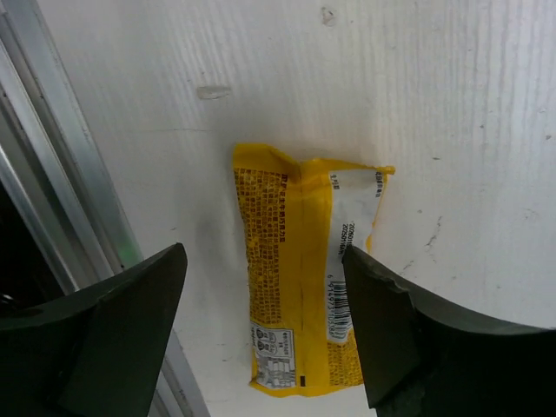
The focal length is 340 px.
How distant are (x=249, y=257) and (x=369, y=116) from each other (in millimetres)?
75

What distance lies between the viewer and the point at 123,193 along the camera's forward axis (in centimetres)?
15.5

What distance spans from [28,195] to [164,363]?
0.388 feet

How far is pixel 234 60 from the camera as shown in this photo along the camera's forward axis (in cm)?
12.9

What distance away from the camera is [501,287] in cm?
16.3

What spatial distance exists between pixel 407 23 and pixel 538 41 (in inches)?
1.83

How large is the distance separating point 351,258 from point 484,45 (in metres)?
0.091

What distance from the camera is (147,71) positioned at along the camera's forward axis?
132 mm

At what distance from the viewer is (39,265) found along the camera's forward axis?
17.6 centimetres

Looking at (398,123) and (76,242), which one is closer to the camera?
(398,123)

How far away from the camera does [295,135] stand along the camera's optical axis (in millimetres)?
139

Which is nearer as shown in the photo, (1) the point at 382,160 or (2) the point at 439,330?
(2) the point at 439,330

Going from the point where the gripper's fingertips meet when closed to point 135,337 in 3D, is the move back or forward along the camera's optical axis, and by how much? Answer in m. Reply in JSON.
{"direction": "back", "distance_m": 0.053}

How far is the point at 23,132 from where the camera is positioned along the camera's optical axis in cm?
14.6

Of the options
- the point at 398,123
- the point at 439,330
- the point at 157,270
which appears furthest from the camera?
the point at 398,123

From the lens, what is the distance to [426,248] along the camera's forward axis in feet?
0.514

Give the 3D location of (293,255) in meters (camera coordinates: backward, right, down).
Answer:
(-0.140, 0.006, 0.017)

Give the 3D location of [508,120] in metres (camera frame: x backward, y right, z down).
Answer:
(-0.131, 0.090, -0.036)

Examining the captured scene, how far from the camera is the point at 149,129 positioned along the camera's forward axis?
0.466ft

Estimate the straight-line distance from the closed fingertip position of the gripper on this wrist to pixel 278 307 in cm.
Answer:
2.6

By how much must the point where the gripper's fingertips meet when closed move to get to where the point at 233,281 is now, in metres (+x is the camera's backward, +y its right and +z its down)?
(-0.022, -0.016, 0.018)

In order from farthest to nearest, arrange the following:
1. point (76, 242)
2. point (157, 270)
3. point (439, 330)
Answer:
point (76, 242) > point (157, 270) > point (439, 330)

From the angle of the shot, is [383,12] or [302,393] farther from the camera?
[302,393]

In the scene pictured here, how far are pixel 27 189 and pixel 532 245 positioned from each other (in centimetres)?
23.4

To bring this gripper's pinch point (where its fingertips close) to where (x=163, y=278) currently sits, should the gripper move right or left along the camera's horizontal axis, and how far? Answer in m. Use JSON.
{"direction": "left", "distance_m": 0.034}

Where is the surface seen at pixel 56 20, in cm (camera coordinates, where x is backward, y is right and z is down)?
(-12.7, -8.4, -7.3)

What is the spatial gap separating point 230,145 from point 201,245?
0.051m
